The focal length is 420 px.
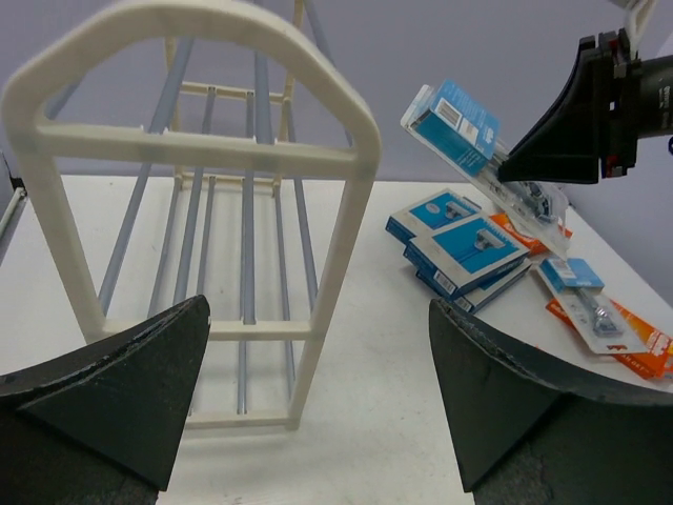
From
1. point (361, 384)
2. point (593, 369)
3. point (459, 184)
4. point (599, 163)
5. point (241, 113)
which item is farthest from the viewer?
point (459, 184)

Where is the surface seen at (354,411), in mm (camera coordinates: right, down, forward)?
(25, 189, 505)

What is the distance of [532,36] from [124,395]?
0.88 meters

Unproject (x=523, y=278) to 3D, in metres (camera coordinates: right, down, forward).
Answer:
(0.343, 0.038, 0.748)

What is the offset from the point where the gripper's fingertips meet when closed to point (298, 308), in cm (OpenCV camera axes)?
(-4.8, 5.8, 45.4)

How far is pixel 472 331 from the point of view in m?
0.11

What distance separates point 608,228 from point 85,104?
1086 mm

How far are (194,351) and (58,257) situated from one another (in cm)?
17.1

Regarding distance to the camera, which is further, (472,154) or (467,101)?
(467,101)

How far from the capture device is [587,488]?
0.06m

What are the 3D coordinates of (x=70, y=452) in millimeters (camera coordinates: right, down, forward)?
(-46, 34, 71)

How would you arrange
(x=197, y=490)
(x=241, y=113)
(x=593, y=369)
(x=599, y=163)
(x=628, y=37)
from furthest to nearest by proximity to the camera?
(x=241, y=113), (x=593, y=369), (x=197, y=490), (x=599, y=163), (x=628, y=37)

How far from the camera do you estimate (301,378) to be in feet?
1.31

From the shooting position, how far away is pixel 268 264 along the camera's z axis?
65.5cm

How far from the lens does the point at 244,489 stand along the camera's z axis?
1.380 feet

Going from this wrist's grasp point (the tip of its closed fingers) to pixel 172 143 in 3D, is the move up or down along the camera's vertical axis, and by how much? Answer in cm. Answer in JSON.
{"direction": "up", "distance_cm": 7.4}

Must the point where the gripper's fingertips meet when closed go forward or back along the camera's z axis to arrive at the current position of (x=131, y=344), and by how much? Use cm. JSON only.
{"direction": "back", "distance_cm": 5.3}

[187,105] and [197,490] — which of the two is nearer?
[197,490]

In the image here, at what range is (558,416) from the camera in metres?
0.06

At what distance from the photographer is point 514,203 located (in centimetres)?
37.3

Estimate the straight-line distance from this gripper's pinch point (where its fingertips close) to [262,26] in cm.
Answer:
12.2

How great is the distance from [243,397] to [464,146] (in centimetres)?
36.6

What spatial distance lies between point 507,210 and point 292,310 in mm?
338

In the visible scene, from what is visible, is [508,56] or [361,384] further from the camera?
[508,56]

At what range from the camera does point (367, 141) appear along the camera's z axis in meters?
0.22

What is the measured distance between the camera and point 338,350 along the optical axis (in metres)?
0.56

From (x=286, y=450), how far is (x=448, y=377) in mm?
387
